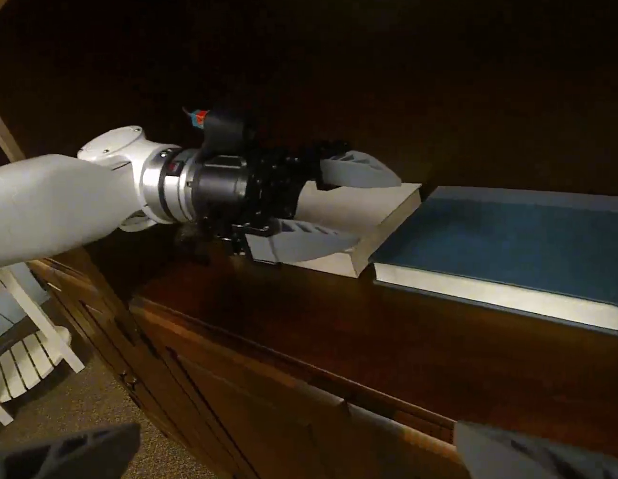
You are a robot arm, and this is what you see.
**Question:** What distance is the point at x=488, y=323 from the camera at? Tell me briefly.
**Answer:** Close to 39.5 cm.

**Question:** how far away is the point at x=235, y=41 from the camera in this shot
Tell me briefly.
**Answer:** Roughly 65.4 cm.

**Question:** Let me know the depth of the point at x=199, y=139. Tell me briefly.
**Answer:** It's 75.2 cm away.

**Question:** What's the distance from my viewpoint to the point at x=117, y=102? Tell me briefly.
**Answer:** The camera is 64.3 cm from the point at x=117, y=102.

**Question:** Figure out whether the point at x=36, y=314 or the point at x=608, y=188 is nearer the camera. Tell me briefly.
**Answer:** Looks like the point at x=608, y=188.

**Question:** I'm checking: the point at x=135, y=196 further than 30 cm from the camera?
**Answer:** Yes.

**Question:** How far is the point at x=235, y=41 away from the point at x=488, y=323? Tell me briefly.
**Answer:** Straight line: 50.3 cm.

